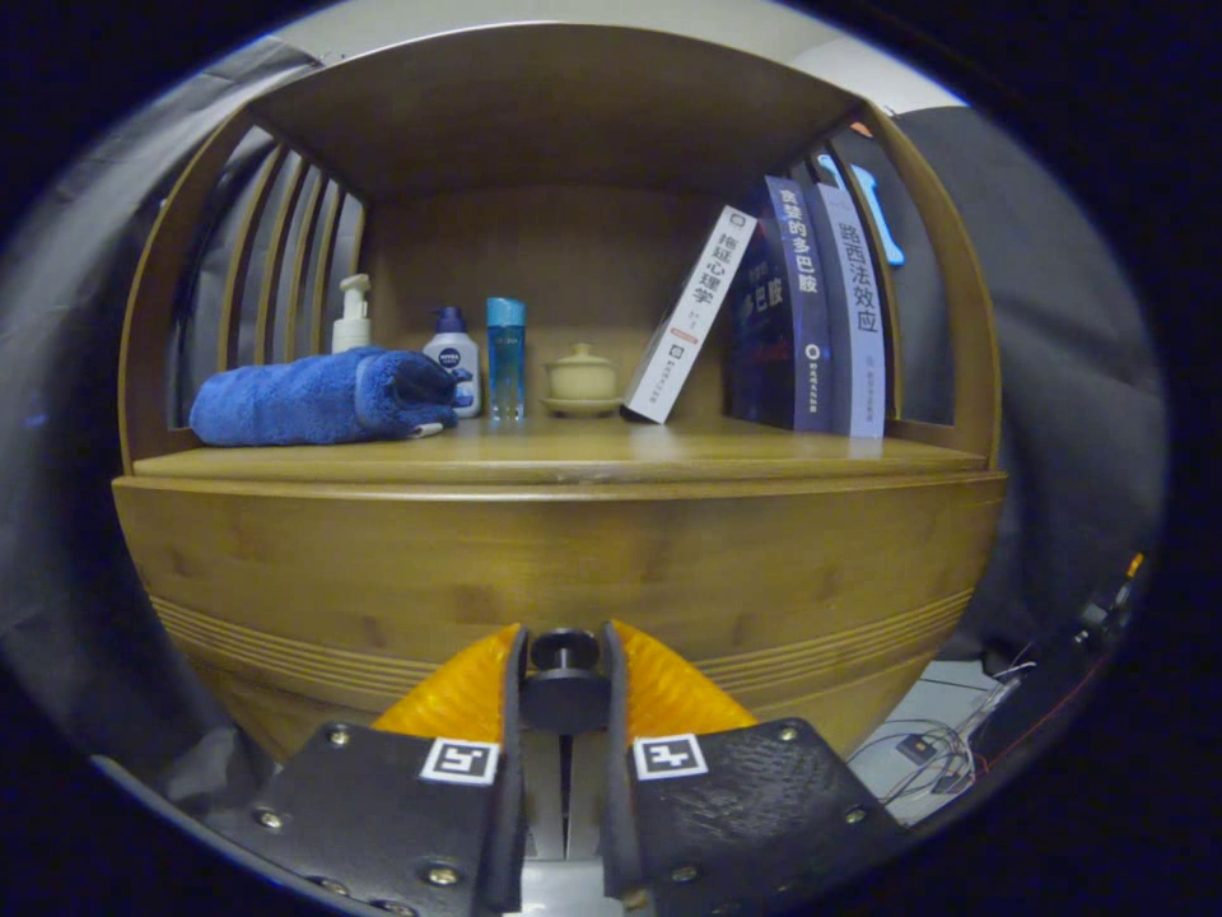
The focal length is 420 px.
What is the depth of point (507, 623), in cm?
15.7
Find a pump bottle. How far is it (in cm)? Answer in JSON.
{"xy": [353, 319], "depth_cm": 37.1}
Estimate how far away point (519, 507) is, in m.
0.151
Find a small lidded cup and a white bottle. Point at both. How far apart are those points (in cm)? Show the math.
Small lidded cup: pixel (581, 378), depth ≈ 39.4 cm
White bottle: pixel (453, 357), depth ≈ 41.9 cm
Gap across the image ≈ 14.0 cm
Depth gap = 41.9 - 39.4 = 2.5 cm
Total distance = √(gap across the image² + depth gap²) = √(14.0² + 2.5²) = 14.2 cm
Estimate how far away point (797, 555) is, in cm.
15.9
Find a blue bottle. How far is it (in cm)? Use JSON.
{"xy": [505, 357], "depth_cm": 41.3}
